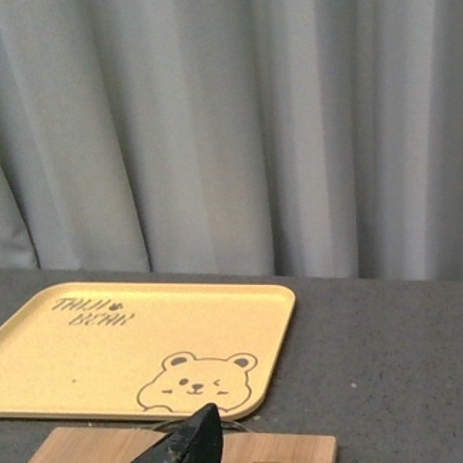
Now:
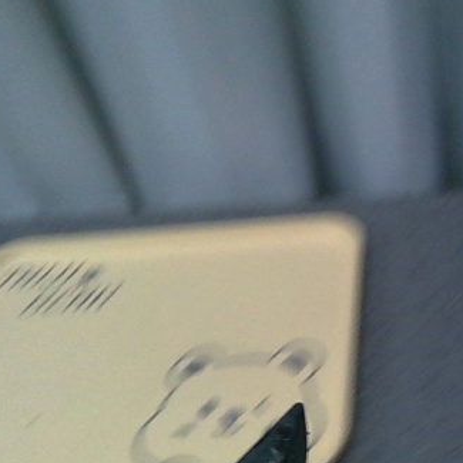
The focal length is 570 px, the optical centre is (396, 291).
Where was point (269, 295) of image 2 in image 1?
[233, 326]
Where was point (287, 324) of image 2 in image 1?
[240, 342]
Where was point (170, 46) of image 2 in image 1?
[194, 171]
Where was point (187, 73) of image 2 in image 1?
[202, 187]
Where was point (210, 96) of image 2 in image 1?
[214, 202]
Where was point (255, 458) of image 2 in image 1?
on the gripper
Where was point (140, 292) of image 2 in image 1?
[148, 319]
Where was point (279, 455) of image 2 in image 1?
on the gripper
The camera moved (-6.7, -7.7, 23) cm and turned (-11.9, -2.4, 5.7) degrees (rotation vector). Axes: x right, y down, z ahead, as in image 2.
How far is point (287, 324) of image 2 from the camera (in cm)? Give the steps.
In image 1: (240, 342)
Lens distortion: small
Corrected for the turn = (240, 342) rotated by (11.9, 2.4, -5.7) degrees = (265, 237)
Shift in y = 237 - 324 = -87 px
Pixels from centre = 237 - 291 = -54 px
Depth = (focal length × move down - pixels from centre × move ahead) / shift = (570 × (-7.7) - (-54) × 23) / (-87) = (-4389 - (-1242)) / (-87) = -3147 / (-87) = 36.2 cm
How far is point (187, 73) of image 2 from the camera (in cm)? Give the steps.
In image 1: (202, 187)
Lens distortion: small
Corrected for the turn = (202, 187) rotated by (11.9, 2.4, -5.7) degrees = (202, 81)
Shift in x = 202 - 187 = 15 px
Pixels from centre = 202 - 396 = -194 px
Depth = (focal length × move right - pixels from centre × move ahead) / shift = (570 × (-6.7) - (-194) × 23) / 15 = (-3819 - (-4462)) / 15 = 643 / 15 = 42.9 cm
